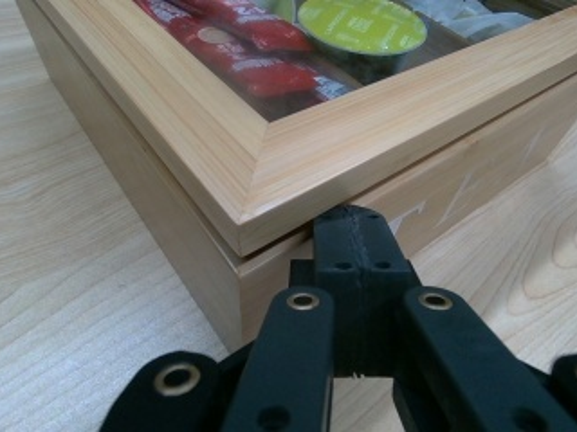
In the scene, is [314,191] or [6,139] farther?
[6,139]

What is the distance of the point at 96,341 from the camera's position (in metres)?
0.153

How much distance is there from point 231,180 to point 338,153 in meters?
0.028

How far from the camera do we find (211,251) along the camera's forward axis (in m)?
0.090

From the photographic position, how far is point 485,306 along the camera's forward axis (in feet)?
0.568

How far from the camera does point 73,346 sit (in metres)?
0.151

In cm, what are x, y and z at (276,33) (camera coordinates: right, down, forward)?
(-0.4, -6.9, 14.6)

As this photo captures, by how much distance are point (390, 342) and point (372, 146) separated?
49mm

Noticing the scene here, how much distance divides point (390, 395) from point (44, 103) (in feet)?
0.806

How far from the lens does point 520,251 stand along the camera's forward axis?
195 millimetres

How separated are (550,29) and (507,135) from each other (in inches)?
1.87

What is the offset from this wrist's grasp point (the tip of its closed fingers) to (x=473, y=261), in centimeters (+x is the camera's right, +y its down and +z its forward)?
(7.6, 1.6, 7.6)

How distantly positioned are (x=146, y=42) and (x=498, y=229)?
0.610 feet

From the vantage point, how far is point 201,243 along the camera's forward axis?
0.312ft

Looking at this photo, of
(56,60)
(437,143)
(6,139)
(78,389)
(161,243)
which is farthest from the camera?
(6,139)

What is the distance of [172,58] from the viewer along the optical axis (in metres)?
0.119

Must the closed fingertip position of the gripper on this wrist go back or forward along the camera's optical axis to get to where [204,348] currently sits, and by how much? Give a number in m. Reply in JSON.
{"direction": "forward", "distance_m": 0.043}

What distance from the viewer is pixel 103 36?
0.408 ft

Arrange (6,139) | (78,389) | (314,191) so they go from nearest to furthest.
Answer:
(314,191), (78,389), (6,139)

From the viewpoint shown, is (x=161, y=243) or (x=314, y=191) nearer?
(x=314, y=191)

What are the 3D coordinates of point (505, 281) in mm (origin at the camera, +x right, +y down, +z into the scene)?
(104, 32, 182)

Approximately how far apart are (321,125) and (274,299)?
0.172 ft

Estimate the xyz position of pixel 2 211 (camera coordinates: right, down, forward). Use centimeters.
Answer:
(-13.3, -0.2, 18.6)

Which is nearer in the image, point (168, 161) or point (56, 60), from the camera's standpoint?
point (168, 161)

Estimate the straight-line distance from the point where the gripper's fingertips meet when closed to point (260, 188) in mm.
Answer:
34

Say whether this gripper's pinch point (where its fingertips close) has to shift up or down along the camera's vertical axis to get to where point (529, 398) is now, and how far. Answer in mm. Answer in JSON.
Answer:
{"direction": "down", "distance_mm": 17}

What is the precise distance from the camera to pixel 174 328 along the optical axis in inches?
6.25
